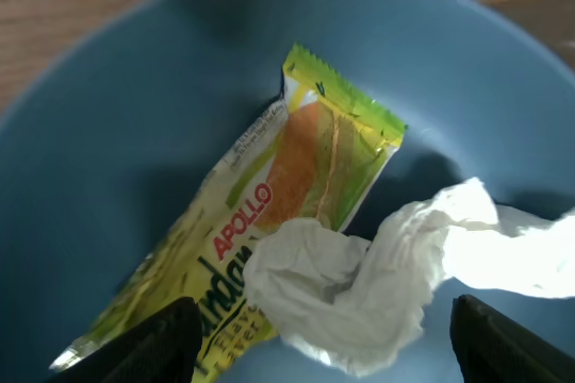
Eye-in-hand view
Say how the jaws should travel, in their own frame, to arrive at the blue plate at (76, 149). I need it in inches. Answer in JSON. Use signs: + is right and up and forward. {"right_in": -2.8, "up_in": 1.5, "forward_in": 1.0}
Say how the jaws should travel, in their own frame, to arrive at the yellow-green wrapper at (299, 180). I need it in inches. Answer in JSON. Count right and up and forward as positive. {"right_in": -0.3, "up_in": 0.8, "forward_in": 1.8}
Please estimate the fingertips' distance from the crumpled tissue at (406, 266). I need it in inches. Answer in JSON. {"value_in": 1.4}
